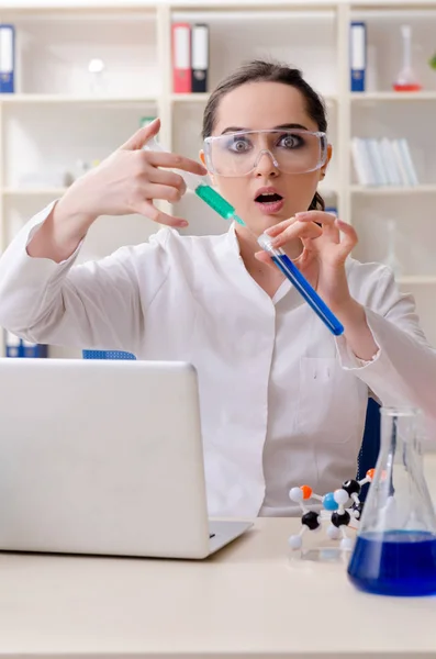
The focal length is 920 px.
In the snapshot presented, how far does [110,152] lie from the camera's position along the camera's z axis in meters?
4.37

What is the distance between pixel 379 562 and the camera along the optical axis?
860 millimetres

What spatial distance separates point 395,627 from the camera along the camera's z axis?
776mm

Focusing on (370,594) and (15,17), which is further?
(15,17)

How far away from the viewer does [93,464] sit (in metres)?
1.00

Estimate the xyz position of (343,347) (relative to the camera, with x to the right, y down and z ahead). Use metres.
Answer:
(0.18, 0.03, 1.34)

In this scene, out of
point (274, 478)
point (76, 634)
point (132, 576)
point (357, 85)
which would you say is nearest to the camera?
point (76, 634)

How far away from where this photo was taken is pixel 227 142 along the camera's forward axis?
1.60m

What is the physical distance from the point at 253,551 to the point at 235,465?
20.0 inches

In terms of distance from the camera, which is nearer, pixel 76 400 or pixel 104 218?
pixel 76 400

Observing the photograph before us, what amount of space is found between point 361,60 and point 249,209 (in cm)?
274

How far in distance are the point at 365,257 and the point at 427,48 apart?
101 centimetres

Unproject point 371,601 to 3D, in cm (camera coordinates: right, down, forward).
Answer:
(14, 25, 85)

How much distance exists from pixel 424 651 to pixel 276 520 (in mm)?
531

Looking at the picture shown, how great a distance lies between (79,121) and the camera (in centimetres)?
433

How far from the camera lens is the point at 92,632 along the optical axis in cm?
77

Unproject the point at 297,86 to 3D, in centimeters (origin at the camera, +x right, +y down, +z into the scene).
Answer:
(15, -46, 174)

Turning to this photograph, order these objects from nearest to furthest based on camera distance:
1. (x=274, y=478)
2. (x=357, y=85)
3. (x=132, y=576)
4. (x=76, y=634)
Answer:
(x=76, y=634) → (x=132, y=576) → (x=274, y=478) → (x=357, y=85)

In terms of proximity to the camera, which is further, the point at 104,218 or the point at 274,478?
the point at 104,218

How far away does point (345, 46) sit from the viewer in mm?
4051

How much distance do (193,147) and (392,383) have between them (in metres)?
3.15

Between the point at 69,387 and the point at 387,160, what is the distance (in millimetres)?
3392

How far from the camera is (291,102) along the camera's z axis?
5.54 feet
